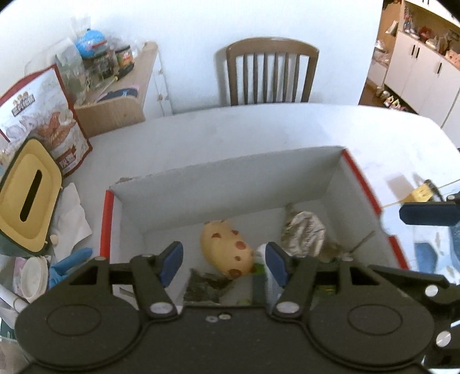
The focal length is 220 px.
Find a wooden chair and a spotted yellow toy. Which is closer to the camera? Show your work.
Wooden chair: pixel (273, 46), depth ≈ 77.1 cm
Spotted yellow toy: pixel (227, 250), depth ≈ 22.0 cm
Depths: 22.0 < 77.1
Closer: spotted yellow toy
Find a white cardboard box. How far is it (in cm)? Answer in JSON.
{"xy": [201, 184], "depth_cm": 23.5}
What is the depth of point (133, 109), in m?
0.43
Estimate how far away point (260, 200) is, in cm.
27.7
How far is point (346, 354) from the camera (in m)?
0.04
